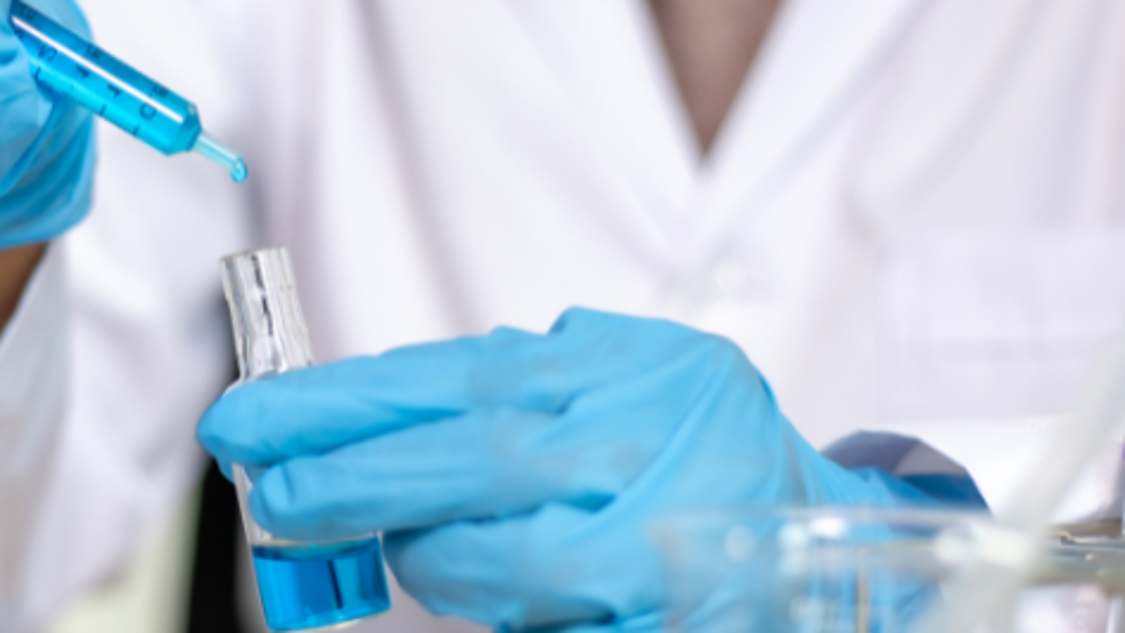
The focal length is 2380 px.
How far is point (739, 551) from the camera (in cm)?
35.1
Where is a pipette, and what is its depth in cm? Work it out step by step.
Position in the image: (117, 91)
Edge pixels: (10, 20), (248, 176)
Apparent size = √((248 − 10)² + (176 − 20)²) = 285 px
Real size ≈ 5.7 cm
Depth = focal length × real size ÷ apparent size = 2380 × 5.7 ÷ 285 = 47.6 cm
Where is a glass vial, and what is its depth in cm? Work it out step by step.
Position in the image: (276, 560)
Edge pixels: (252, 252), (323, 627)
Apparent size = √((323 − 252)² + (627 − 252)²) = 382 px
Real size ≈ 7.6 cm
Depth = focal length × real size ÷ apparent size = 2380 × 7.6 ÷ 382 = 47.4 cm
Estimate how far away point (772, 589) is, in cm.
35.4
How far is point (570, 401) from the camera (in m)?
0.463
